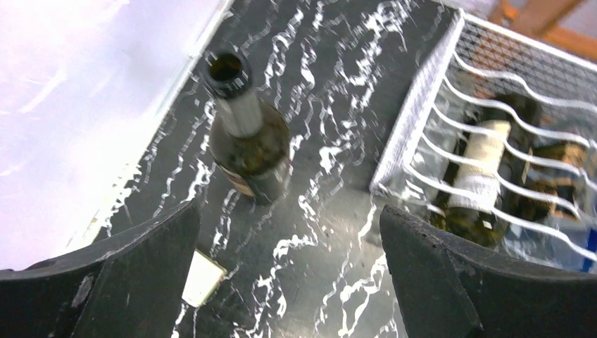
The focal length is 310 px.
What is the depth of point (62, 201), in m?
0.41
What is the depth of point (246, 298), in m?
0.41
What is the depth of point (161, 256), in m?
0.11
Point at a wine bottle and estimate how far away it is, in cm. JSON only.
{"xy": [249, 134], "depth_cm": 22.6}
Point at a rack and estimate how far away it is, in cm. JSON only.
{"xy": [488, 61], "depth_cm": 38.6}
